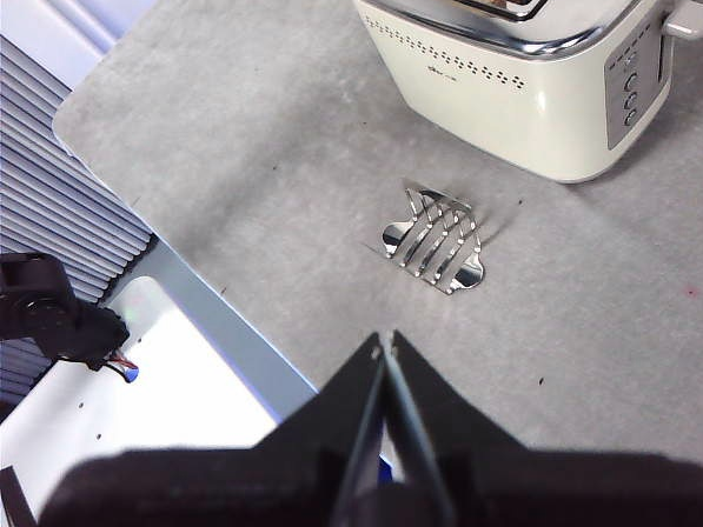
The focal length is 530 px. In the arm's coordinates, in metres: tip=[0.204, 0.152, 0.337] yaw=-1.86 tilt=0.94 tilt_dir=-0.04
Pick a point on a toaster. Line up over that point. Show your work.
Toaster: at (550, 79)
Where the gripper would land: (523, 498)
Gap right in the picture ≈ 0.061 m
Gap up in the picture ≈ 0.233 m
Picture right, in the arm's axes = (cos(yaw), sin(yaw)) = (cos(-1.86), sin(-1.86)) = (-0.285, -0.958)
Picture up, in the arm's axes = (-sin(yaw), cos(yaw)) = (0.958, -0.285)
Move = gap right * picture right + gap up * picture up = 0.061 * (-0.285, -0.958) + 0.233 * (0.958, -0.285) = (0.206, -0.125) m
Goal = tip + move = (0.204, 0.152) + (0.206, -0.125) = (0.410, 0.027) m
Distance to move = sqrt(0.206^2 + (-0.125)^2) = 0.241 m
Lined up to begin with (within 0.02 m)? 0.241 >= 0.02, so no
